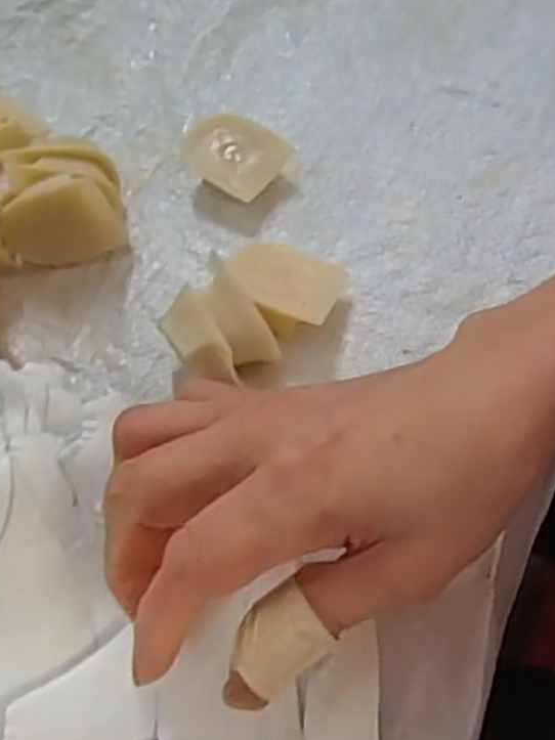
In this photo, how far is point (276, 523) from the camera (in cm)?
19.2

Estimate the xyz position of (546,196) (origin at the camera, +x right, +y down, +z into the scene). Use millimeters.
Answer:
(124, -81, 349)

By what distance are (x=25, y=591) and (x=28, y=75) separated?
28.4 centimetres

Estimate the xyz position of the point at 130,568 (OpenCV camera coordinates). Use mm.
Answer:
(-39, 53, 222)

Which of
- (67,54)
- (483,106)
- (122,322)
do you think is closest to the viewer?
(122,322)

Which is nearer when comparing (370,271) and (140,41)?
(370,271)

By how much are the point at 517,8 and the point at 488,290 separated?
7.59 inches

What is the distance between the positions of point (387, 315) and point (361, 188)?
7.2 centimetres

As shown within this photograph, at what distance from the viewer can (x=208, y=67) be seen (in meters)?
0.410

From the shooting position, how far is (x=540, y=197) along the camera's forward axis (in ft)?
1.149

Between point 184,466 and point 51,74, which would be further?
point 51,74

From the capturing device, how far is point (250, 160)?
357 mm

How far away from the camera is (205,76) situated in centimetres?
40.6

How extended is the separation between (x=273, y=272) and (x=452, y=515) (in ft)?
0.492

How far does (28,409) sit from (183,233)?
11.9 cm

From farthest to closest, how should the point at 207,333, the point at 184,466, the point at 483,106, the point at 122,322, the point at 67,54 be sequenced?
the point at 67,54 → the point at 483,106 → the point at 122,322 → the point at 207,333 → the point at 184,466

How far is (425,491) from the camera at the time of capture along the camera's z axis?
19.6 cm

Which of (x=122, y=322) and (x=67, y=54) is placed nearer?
(x=122, y=322)

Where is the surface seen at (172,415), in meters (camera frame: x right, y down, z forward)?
(-0.030, 0.012, 0.232)

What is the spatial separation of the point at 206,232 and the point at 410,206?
0.095 m

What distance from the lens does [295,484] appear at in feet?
0.628

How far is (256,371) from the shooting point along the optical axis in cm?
31.5

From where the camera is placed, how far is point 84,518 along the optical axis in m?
0.268
